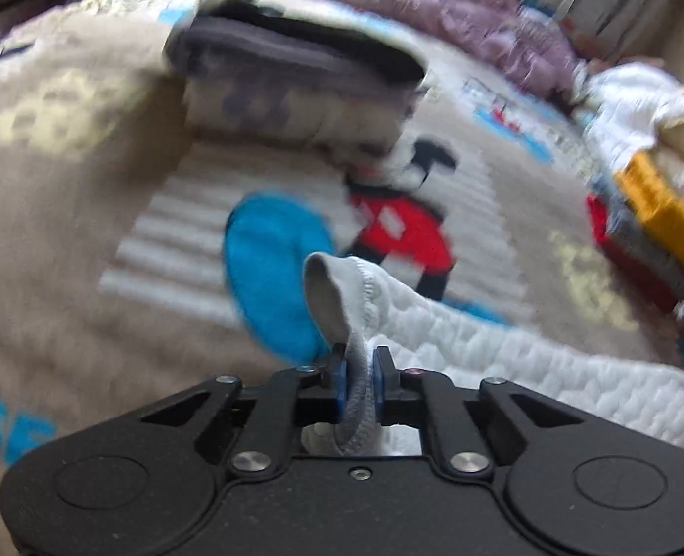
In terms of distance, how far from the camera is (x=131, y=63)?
0.309m

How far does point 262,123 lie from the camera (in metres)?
0.272

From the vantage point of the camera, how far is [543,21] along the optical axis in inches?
41.18

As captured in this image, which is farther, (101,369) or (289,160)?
(289,160)

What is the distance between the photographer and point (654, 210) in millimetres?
351

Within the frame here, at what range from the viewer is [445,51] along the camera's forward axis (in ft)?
3.026

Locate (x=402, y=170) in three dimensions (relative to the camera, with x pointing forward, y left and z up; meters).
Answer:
(0.339, -0.057, 0.103)

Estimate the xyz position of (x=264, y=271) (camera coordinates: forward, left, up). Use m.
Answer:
(0.207, 0.044, 0.003)

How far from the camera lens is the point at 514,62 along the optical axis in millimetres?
1040

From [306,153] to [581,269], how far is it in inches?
13.18

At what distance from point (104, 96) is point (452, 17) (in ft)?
4.012

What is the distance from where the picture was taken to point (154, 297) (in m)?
0.172

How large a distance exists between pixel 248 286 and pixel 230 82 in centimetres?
15.9

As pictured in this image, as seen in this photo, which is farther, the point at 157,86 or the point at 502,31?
the point at 502,31

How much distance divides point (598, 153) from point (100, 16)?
1.251 meters

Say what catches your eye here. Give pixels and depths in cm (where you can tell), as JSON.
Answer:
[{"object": "brown cartoon-mouse blanket", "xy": [63, 256], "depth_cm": 16.2}, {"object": "pale quilted garment", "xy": [508, 346]}, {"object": "purple quilt", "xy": [483, 19], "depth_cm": 106.4}]

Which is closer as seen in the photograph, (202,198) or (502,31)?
(202,198)

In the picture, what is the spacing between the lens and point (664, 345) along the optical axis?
35.2 centimetres
